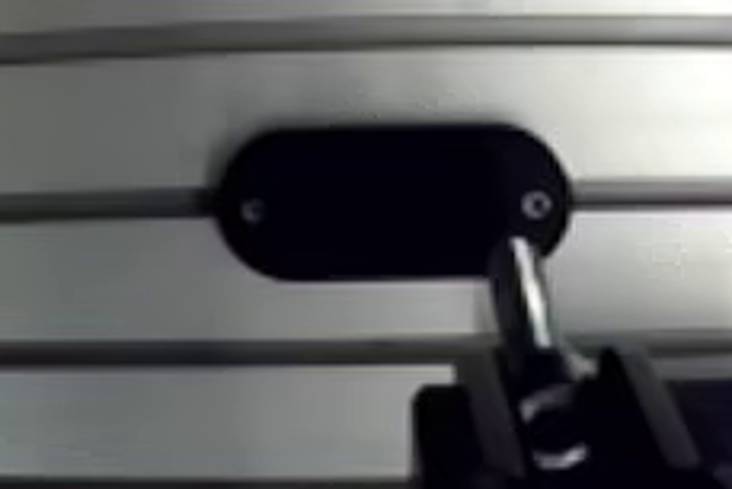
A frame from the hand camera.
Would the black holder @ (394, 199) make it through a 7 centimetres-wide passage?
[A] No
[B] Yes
B

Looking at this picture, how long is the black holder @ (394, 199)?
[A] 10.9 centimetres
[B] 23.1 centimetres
A

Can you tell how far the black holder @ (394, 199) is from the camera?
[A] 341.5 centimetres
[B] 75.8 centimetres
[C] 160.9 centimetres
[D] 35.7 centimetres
D

